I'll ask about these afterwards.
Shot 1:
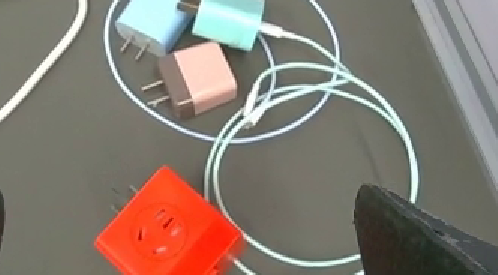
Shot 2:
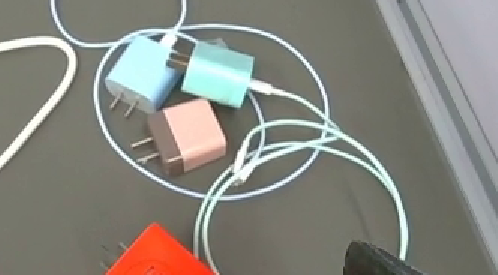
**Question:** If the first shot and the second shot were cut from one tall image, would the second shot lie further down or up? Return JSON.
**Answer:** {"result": "up"}

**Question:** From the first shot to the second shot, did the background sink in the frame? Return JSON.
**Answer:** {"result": "yes"}

